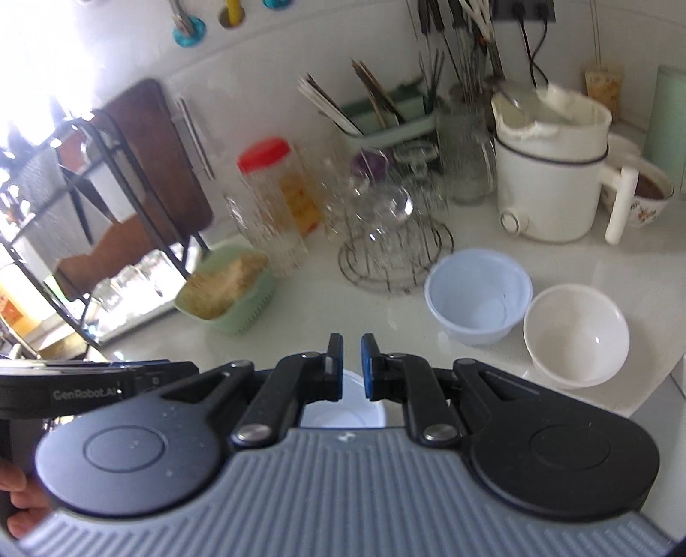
Q: From this vantage point, how far off is the spot at pixel (591, 136)?
A: 262 mm
Q: What is the distance between the spot at pixel (281, 133) and the spot at pixel (202, 27), measured point to point?
A: 251 mm
Q: What's the distance from my viewpoint to the spot at pixel (161, 321)?
A: 495 mm
Q: What's the z-distance of the spot at pixel (281, 133) from the camera?
A: 525 mm
Q: Next, the distance between the spot at pixel (288, 90) and the spot at pixel (537, 165).
A: 413 mm
